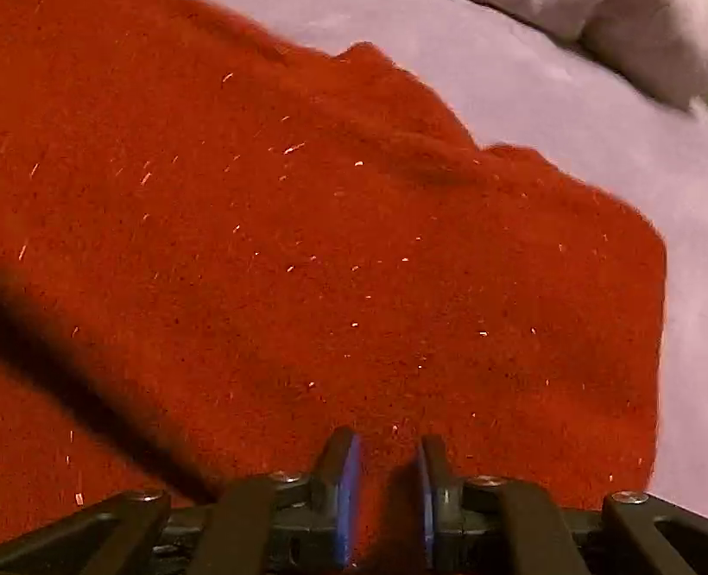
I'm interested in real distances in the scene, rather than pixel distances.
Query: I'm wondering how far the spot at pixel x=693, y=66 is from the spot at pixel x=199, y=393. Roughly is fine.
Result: Estimated: 76 cm.
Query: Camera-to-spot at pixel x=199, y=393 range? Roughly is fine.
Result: Depth: 13 cm.
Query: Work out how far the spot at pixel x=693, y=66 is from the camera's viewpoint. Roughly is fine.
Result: Depth: 67 cm.
